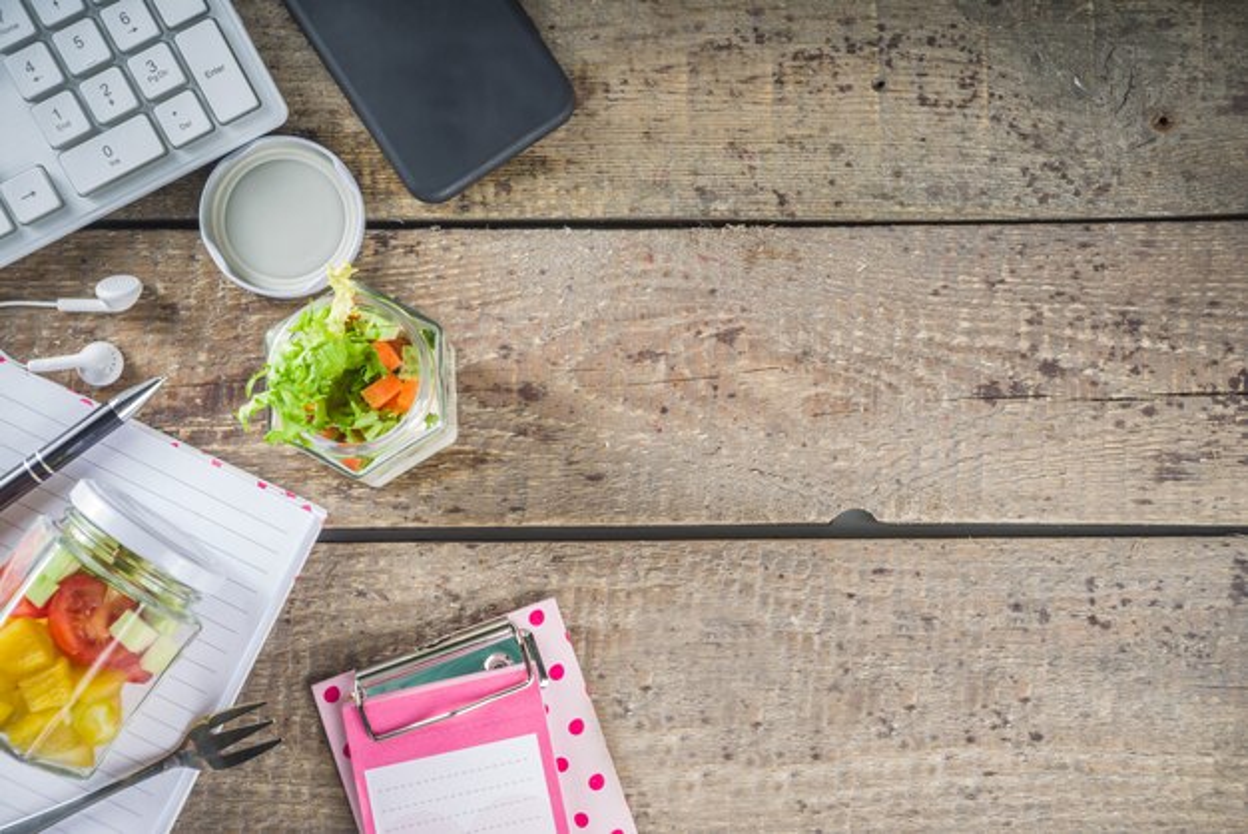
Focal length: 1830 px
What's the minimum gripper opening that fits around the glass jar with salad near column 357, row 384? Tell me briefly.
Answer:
Around 71 mm across.
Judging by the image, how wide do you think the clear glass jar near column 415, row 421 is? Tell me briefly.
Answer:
roughly 64 mm
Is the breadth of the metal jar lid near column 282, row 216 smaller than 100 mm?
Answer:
yes
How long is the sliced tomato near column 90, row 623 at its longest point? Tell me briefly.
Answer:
My estimate is 41 mm.
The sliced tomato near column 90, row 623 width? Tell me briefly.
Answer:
Around 29 mm, I'd say.
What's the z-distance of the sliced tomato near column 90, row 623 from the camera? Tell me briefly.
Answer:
It's about 618 mm away.
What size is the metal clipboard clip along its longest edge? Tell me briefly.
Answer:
around 69 mm
